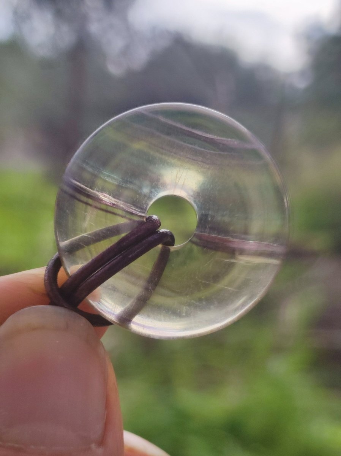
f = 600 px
**Question:** What is the direct line distance between the brown cord loop at (x=109, y=267) and the translucent gemstone disc at (x=184, y=198)? Reply in plain English.
**Answer:** Straight-line distance, the brown cord loop at (x=109, y=267) to the translucent gemstone disc at (x=184, y=198): 17mm.

**Question:** Tell me how far into the scene the translucent gemstone disc sits, measured from the camera. Reply in plain English.
**Answer:** The translucent gemstone disc appears at a camera distance of 103mm.

**Question:** Work out how far point (x=128, y=124) is from point (x=181, y=331). Reply in plain English.
**Answer:** The distance of point (x=128, y=124) from point (x=181, y=331) is about 37mm.

**Question:** Based on this photo, what's the distance between point (x=193, y=317) and point (x=248, y=238)? Reply in plain English.
**Answer:** Taking depth into account, point (x=193, y=317) and point (x=248, y=238) are 17mm apart.

**Question:** Give the depth of the brown cord loop relative to the camera. Reply in plain English.
**Answer:** Looking through the camera, the brown cord loop is about 102mm away.

**Question:** How far into the scene is point (x=128, y=124), counting from the camera? Reply in plain English.
**Answer:** The distance from the camera to point (x=128, y=124) is 102mm.

**Question:** Estimate the camera's range to point (x=248, y=238). Reply in plain English.
**Answer:** From the look of it, point (x=248, y=238) is 102mm from the camera.

**Question:** Give me the range from the camera to point (x=193, y=317). Reply in plain English.
**Answer:** The range from the camera to point (x=193, y=317) is 104mm.

